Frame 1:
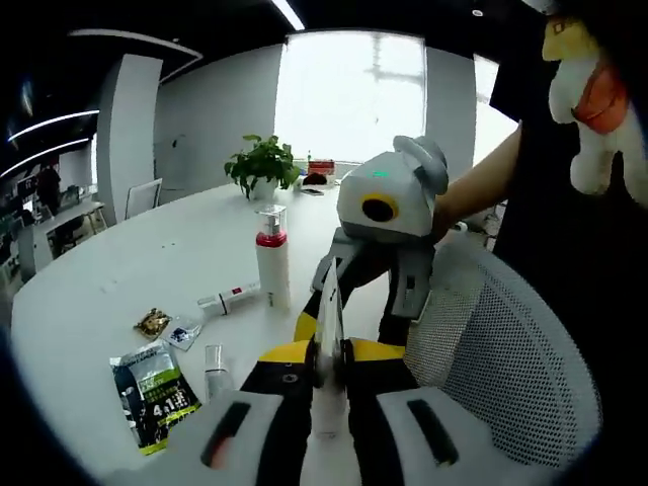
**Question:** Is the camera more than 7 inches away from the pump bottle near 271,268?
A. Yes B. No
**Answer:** A. Yes

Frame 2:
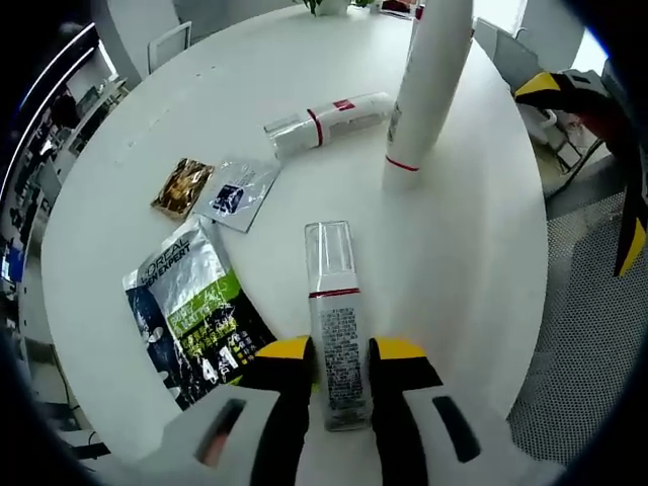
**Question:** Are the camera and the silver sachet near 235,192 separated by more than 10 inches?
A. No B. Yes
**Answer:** A. No

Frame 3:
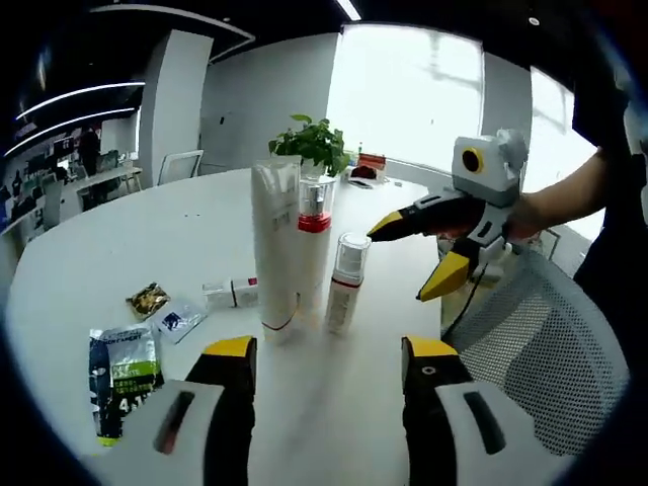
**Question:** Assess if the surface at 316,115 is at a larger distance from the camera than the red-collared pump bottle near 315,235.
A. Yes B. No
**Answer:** A. Yes

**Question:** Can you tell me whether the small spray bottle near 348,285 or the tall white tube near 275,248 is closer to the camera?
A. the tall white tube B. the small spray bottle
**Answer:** A. the tall white tube

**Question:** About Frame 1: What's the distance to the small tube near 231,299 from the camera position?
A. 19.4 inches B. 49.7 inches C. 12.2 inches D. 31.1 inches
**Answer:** C. 12.2 inches

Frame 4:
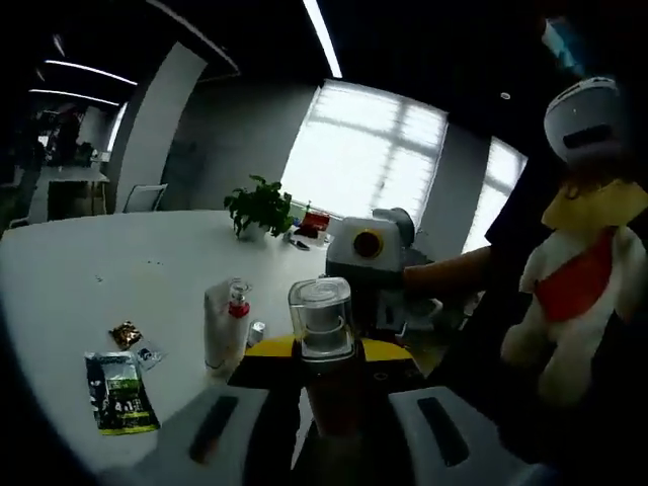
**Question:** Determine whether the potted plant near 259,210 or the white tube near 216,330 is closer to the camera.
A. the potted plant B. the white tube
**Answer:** B. the white tube

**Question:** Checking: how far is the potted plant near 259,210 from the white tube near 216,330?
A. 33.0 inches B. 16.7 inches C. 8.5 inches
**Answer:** A. 33.0 inches

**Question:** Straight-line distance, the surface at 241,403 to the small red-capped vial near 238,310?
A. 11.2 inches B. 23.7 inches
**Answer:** A. 11.2 inches

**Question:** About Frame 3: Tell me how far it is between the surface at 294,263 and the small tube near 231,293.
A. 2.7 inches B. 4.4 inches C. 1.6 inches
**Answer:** B. 4.4 inches

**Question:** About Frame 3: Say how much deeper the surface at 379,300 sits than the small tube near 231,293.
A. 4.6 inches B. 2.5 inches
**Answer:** B. 2.5 inches

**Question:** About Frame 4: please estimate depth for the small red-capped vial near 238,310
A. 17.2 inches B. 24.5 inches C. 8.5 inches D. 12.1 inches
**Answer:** D. 12.1 inches

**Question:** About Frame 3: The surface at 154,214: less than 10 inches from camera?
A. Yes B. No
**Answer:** B. No

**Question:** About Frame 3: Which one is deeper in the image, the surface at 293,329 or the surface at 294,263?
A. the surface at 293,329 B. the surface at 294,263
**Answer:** A. the surface at 293,329

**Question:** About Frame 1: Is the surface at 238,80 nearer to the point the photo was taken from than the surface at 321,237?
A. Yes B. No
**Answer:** B. No

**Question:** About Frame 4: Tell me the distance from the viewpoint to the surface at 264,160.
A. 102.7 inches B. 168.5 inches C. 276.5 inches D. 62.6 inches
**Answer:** A. 102.7 inches

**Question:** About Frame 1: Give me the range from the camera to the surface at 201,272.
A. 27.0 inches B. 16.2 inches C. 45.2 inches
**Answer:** B. 16.2 inches

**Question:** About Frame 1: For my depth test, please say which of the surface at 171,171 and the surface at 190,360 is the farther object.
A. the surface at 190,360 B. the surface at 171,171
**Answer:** B. the surface at 171,171

